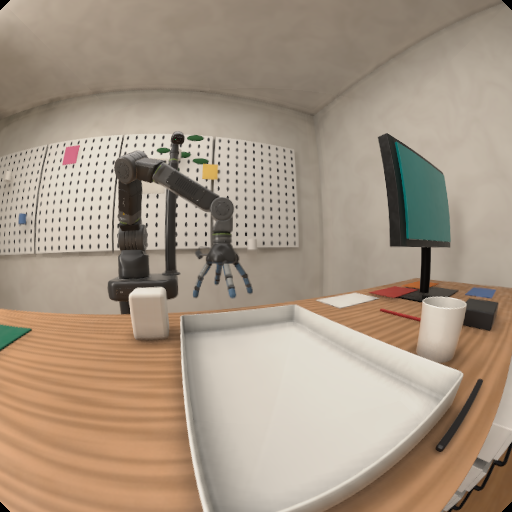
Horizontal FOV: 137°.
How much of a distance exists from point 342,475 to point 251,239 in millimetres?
2151

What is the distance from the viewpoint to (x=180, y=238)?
209.5 centimetres

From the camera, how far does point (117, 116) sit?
1.772 meters

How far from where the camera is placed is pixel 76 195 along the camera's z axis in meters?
1.646

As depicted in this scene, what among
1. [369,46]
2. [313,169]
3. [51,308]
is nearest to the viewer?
[369,46]

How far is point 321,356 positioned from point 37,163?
3151mm

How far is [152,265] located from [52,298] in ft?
4.399

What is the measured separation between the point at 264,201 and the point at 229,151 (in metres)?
0.720

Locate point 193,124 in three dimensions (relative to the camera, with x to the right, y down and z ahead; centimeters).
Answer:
(-73.7, -155.2, 212.0)

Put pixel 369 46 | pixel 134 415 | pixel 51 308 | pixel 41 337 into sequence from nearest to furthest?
pixel 134 415 → pixel 41 337 → pixel 369 46 → pixel 51 308

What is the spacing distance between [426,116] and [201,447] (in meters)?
2.346

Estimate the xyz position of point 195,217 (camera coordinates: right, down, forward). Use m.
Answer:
(-0.631, -0.401, 2.144)

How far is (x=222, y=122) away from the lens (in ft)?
7.359

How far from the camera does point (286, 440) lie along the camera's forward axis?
0.174 m

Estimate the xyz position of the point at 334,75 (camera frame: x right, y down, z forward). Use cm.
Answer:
(92.0, -211.6, 175.4)

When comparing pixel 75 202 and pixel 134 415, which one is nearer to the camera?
pixel 134 415

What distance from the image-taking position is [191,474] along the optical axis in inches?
4.83

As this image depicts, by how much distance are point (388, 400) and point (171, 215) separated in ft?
3.268

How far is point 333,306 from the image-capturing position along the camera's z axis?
0.743 meters

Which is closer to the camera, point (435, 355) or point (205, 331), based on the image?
point (435, 355)

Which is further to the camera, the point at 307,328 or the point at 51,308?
the point at 51,308

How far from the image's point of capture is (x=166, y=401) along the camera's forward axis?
0.240 meters

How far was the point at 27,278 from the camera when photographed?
143.9 centimetres
